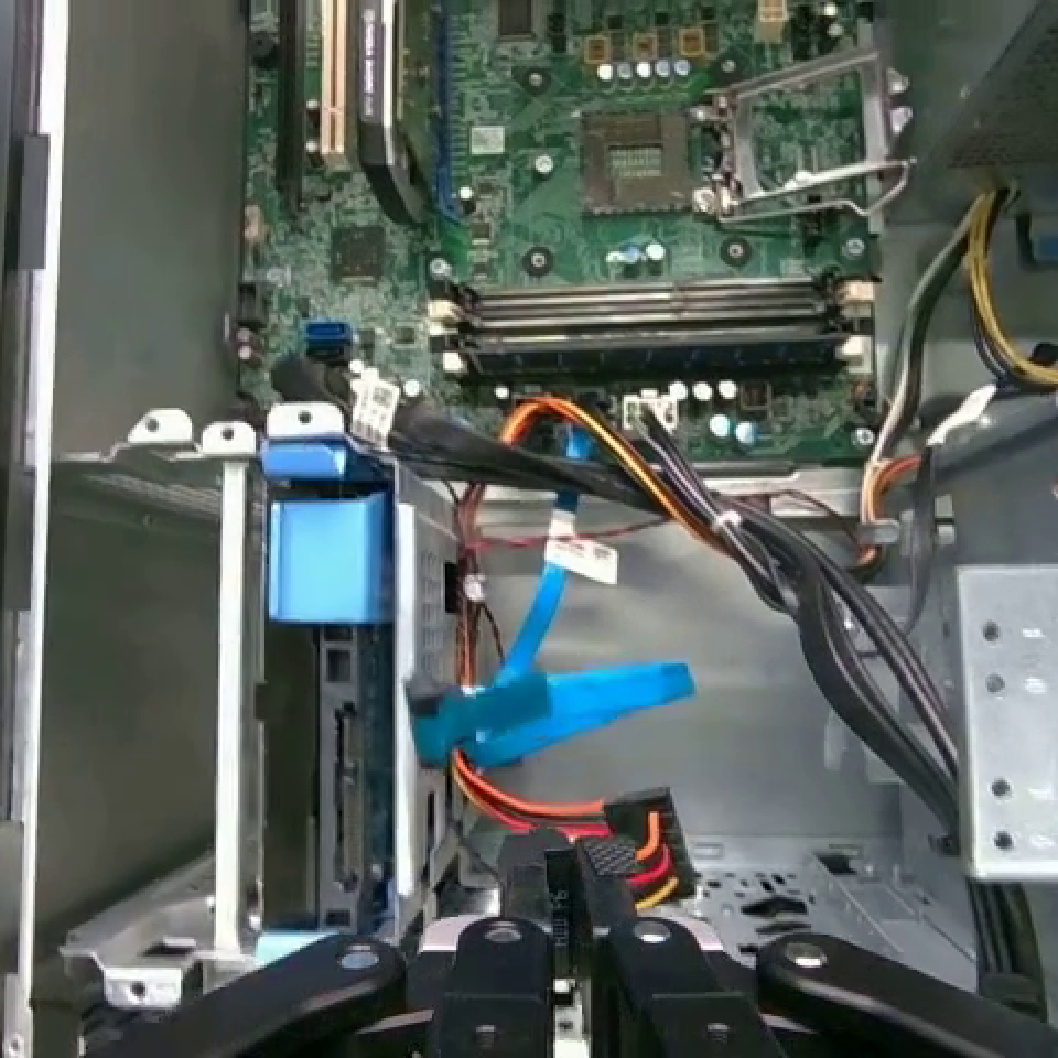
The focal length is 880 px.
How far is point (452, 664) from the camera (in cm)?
25.5
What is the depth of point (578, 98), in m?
0.343
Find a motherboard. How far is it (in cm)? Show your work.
Pixel: (490, 225)
Endpoints: (243, 232), (869, 232)
Size in the image = 869 - 243 = 626 px
True size ≈ 24.1 cm
Depth = focal length × true size / size in the image = 880 × 24.1 / 626 = 33.9 cm
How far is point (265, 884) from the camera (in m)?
0.192
